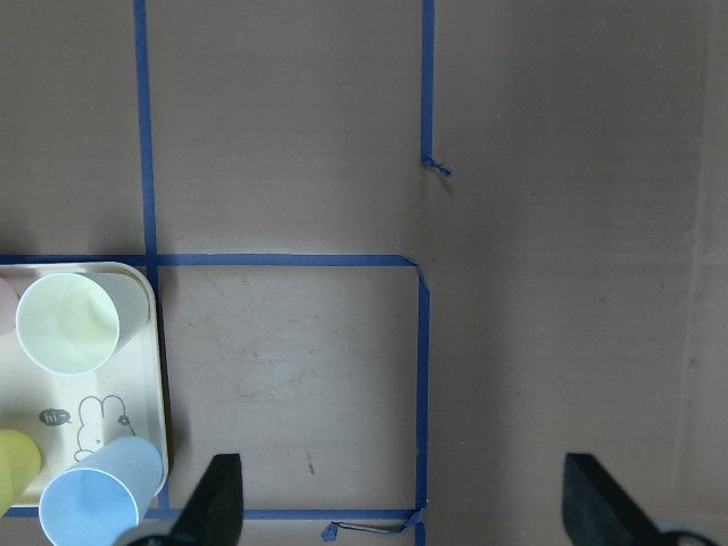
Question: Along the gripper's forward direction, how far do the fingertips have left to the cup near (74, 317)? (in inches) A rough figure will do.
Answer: Estimated 12 inches.

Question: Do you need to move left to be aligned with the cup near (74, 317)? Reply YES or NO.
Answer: YES

